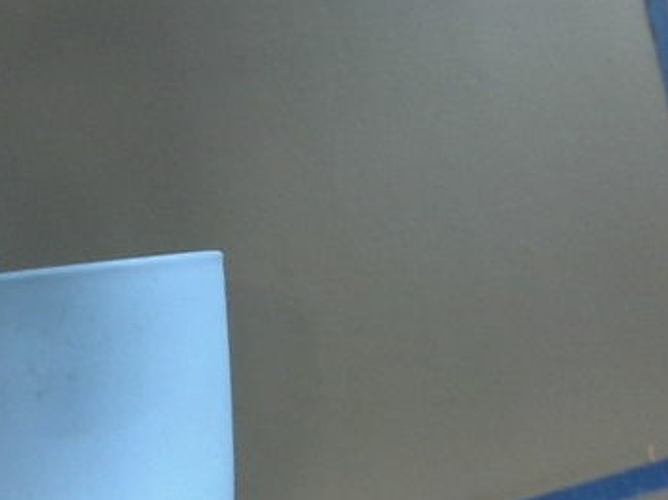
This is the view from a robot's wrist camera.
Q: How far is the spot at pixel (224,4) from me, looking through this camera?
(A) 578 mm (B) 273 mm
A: B
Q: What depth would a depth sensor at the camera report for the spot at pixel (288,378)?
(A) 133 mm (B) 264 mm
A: B
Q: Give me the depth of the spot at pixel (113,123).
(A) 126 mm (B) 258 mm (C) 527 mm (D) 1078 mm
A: B
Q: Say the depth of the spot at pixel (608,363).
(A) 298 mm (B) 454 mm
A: A
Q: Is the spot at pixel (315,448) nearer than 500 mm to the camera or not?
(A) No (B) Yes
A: B
